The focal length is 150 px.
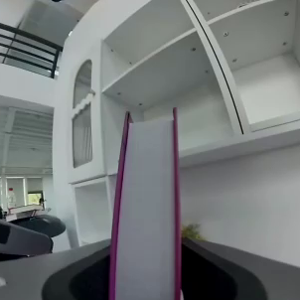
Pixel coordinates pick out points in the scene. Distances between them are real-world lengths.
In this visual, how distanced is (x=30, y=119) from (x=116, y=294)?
2903 mm

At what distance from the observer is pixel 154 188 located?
84 millimetres

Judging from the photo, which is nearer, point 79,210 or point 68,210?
point 79,210

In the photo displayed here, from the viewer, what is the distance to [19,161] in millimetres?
3704

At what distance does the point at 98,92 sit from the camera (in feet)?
1.822

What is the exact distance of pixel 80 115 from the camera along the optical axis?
0.636 m

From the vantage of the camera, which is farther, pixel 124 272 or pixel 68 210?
pixel 68 210

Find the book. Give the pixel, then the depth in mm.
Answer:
[143, 243], 71 mm

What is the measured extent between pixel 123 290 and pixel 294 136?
0.399 m

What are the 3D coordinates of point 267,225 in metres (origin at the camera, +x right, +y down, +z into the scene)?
(0.375, 0.235, 0.361)

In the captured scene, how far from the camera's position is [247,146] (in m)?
0.303

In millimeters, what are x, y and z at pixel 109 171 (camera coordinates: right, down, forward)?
(-132, 68, 481)

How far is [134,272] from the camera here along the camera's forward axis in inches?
2.56

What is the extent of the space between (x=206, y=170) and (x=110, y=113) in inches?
16.40

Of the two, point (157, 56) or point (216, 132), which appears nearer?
point (157, 56)

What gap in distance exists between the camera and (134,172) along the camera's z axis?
0.294ft

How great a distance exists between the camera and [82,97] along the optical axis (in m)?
0.660

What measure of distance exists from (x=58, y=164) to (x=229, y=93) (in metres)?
1.616
